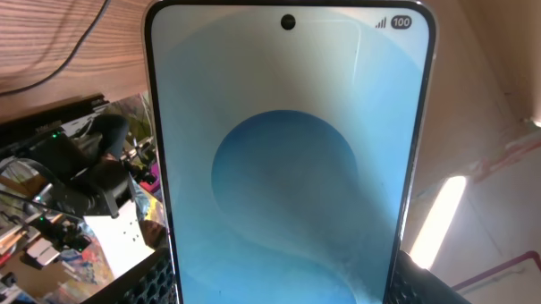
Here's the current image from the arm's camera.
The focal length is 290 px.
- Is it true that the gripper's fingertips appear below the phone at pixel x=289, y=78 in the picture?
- Yes
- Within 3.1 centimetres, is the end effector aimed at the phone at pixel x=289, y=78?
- No
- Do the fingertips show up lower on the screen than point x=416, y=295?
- No
